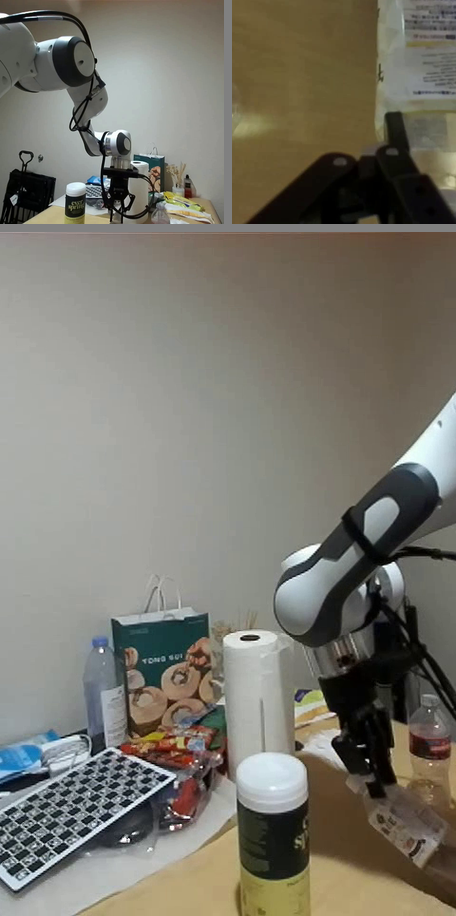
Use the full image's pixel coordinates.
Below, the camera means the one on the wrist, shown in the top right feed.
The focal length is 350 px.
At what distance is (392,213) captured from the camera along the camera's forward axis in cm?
9.8

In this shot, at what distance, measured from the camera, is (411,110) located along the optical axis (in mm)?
164

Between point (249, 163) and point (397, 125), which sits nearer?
point (397, 125)

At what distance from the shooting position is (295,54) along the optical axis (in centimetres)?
30.7

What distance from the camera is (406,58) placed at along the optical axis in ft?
0.571

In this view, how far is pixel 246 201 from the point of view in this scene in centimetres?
31.2

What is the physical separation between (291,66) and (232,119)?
0.065 metres

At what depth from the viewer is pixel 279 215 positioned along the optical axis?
9.6 cm

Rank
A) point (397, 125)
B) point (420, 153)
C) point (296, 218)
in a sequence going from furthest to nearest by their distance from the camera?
1. point (420, 153)
2. point (397, 125)
3. point (296, 218)

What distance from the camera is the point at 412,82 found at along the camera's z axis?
16.8cm

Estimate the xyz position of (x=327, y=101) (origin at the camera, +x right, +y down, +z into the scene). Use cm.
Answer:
(-1.3, -0.9, 30.5)

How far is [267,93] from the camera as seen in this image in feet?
1.016

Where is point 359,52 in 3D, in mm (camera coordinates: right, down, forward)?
(14, -51, 303)

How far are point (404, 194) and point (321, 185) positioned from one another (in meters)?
0.027

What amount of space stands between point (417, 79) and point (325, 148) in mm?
155

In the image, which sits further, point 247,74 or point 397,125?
point 247,74

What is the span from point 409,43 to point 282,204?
4.32 inches
